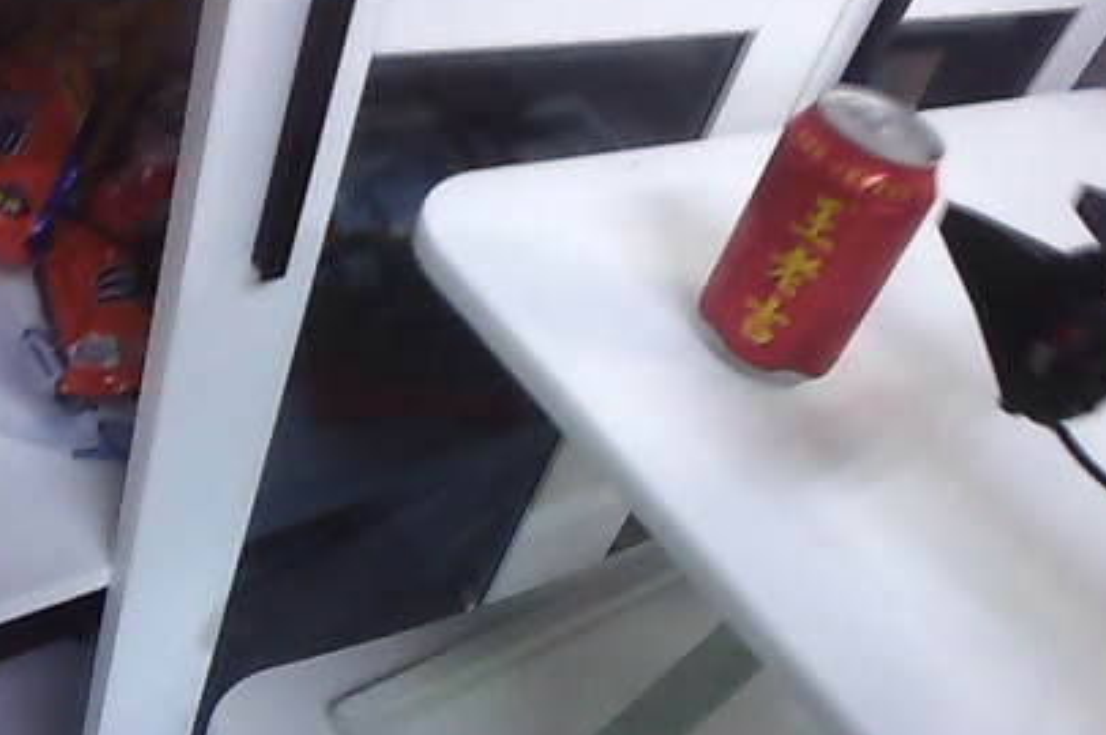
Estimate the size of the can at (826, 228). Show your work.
True size: about 12.1 cm
Endpoints: (754, 370), (893, 99)
Size in the image = sqrt((893 - 754)^2 + (370 - 99)^2) = 305 px
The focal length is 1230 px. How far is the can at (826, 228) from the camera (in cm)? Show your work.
Depth = focal length * true size / size in the image = 1230 * 12.1 / 305 = 48.8 cm
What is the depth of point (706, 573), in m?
0.43
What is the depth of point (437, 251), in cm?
50.7
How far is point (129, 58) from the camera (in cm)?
77.8
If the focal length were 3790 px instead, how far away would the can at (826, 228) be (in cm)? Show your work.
Depth = focal length * true size / size in the image = 3790 * 12.1 / 305 = 150.4 cm
